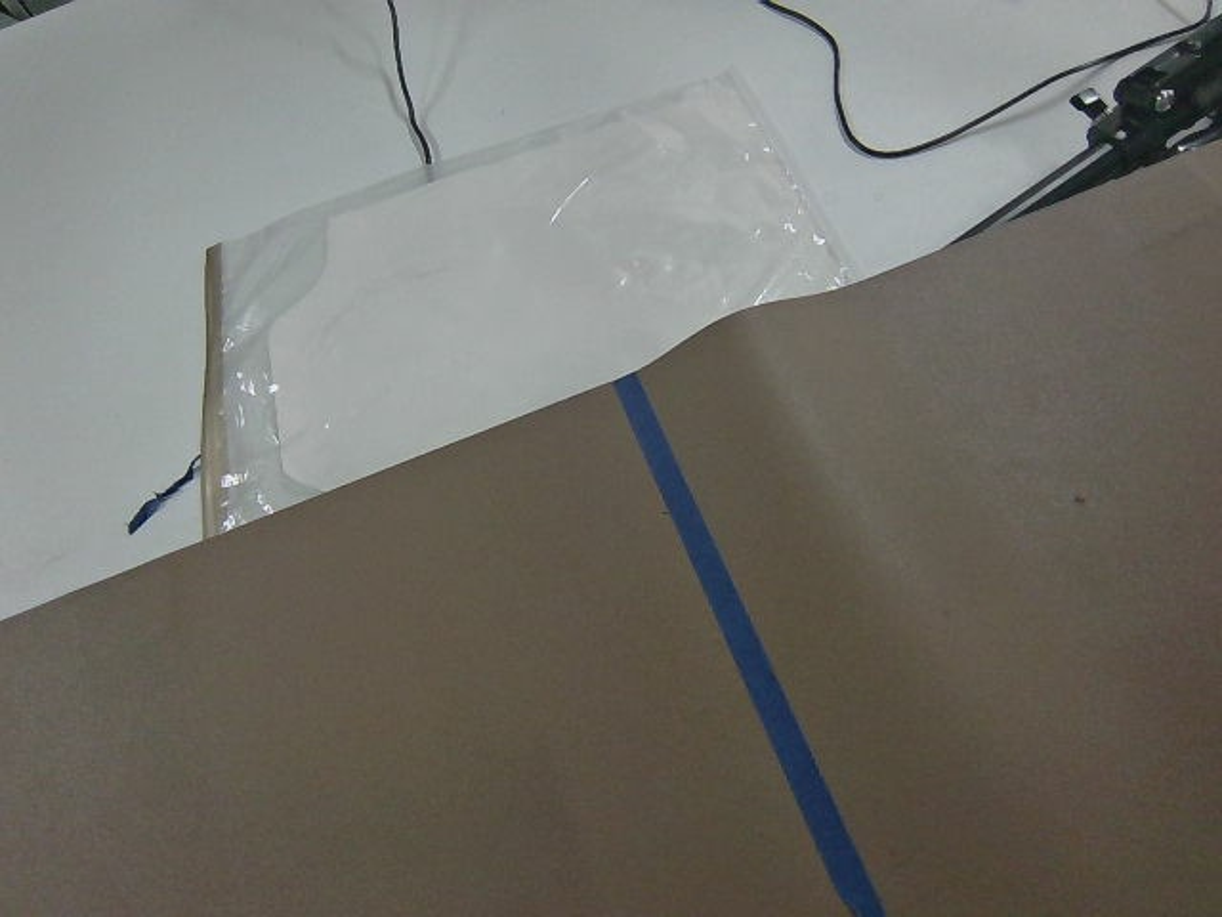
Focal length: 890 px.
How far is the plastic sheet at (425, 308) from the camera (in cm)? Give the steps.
Real size ≈ 37.5 cm
Edges: (206, 393), (787, 168)
Size in pixels = √((787 - 206)² + (393 - 168)²) = 623 px
Depth = focal length × real size / size in pixels = 890 × 37.5 / 623 = 53.6 cm
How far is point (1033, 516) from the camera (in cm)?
29.5
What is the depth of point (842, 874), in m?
0.254
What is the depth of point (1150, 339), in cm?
32.0
